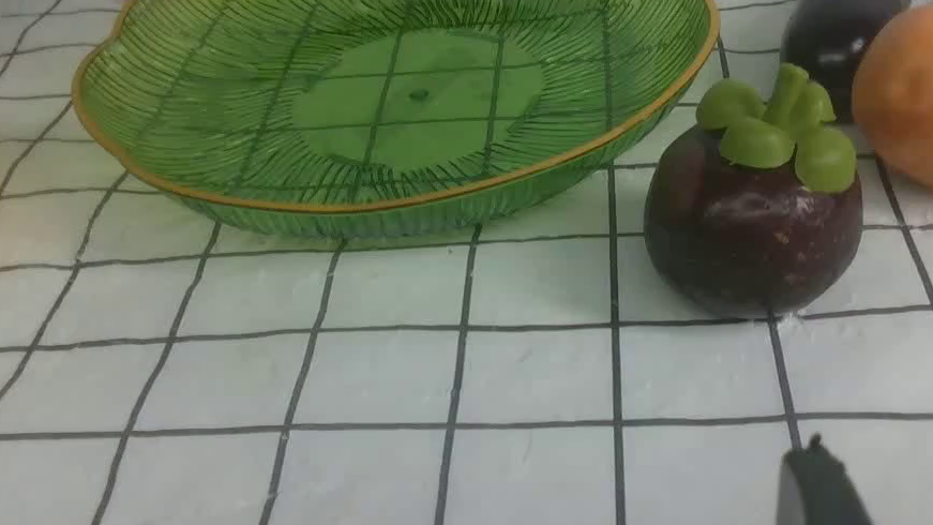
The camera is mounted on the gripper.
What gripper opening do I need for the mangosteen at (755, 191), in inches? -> 2.4 inches
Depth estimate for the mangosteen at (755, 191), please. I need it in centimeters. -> 27.1 centimeters
